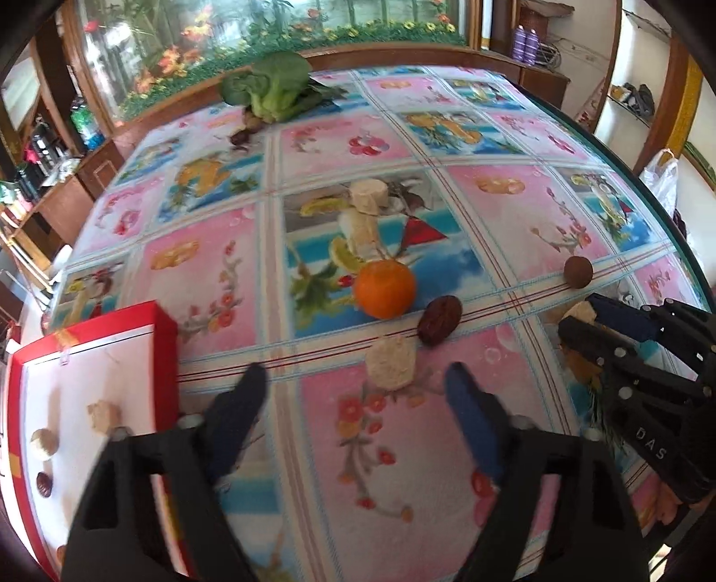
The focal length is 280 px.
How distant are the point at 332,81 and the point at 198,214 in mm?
340

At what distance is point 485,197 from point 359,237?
0.110 meters

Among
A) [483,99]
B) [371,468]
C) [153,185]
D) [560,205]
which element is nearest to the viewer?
[371,468]

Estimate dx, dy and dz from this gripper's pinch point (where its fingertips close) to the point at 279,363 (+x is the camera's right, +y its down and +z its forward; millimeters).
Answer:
(-39, 1, 7)

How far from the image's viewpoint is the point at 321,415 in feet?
0.400

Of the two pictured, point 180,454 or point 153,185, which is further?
point 153,185

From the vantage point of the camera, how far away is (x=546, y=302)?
142 millimetres

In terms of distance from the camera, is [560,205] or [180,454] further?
[560,205]

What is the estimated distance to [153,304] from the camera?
5.05 inches

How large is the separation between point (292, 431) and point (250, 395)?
0.144 ft

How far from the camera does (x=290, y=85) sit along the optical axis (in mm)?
260

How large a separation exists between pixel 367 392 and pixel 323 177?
17.4 cm

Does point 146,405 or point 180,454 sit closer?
point 180,454

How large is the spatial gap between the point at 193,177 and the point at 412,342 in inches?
11.20

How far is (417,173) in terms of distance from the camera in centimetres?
21.1

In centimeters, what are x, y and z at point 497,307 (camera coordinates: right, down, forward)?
(8.2, 0.7, 14.4)

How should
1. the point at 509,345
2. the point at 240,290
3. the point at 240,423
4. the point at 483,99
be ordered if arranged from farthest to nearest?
the point at 483,99 → the point at 240,290 → the point at 509,345 → the point at 240,423

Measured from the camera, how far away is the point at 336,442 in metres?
0.114

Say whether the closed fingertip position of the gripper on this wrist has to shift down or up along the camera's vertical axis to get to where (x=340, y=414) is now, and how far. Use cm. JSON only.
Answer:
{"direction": "down", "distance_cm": 2.2}

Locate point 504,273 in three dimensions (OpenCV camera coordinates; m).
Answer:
(0.094, -0.013, 0.155)

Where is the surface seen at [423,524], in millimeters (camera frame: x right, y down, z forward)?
(31, 103, 89)

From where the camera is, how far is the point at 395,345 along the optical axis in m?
0.120

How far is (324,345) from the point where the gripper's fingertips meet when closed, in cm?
2.1

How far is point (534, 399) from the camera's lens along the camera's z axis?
0.375 ft

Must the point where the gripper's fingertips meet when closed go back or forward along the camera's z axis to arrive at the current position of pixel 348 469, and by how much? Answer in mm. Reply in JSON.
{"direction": "back", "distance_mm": 23}

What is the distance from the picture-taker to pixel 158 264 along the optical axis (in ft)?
0.605
